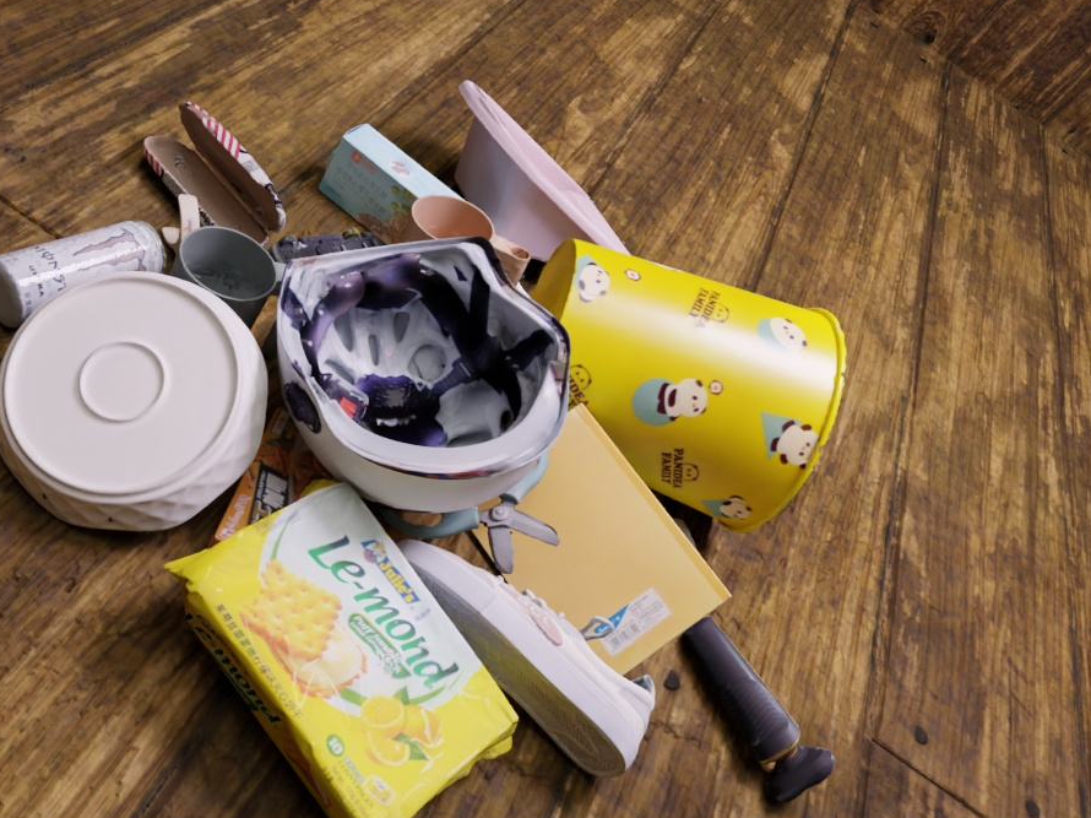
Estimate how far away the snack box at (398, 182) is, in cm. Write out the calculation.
Opposite edges: (362, 124), (460, 199)
Actual size across the view ≈ 13.0 cm
Size in the image = √((460 - 362)² + (199 - 124)²) = 123 px
Focal length ≈ 1120 px
Depth = focal length × actual size / size in the image = 1120 × 13.0 / 123 = 118.4 cm
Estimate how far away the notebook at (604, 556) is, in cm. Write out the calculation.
Opposite edges: (568, 414), (719, 606)
Actual size across the view ≈ 20.6 cm
Size in the image = √((719 - 568)² + (606 - 414)²) = 244 px
Depth = focal length × actual size / size in the image = 1120 × 20.6 / 244 = 94.6 cm
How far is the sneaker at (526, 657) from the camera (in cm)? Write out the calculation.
Opposite edges: (397, 544), (649, 724)
Actual size across the view ≈ 24.1 cm
Size in the image = √((649 - 397)² + (724 - 544)²) = 310 px
Depth = focal length × actual size / size in the image = 1120 × 24.1 / 310 = 87.1 cm
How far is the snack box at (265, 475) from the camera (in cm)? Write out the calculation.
Opposite edges: (211, 543), (323, 467)
Actual size across the view ≈ 10.8 cm
Size in the image = √((323 - 211)² + (543 - 467)²) = 135 px
Depth = focal length × actual size / size in the image = 1120 × 10.8 / 135 = 89.6 cm
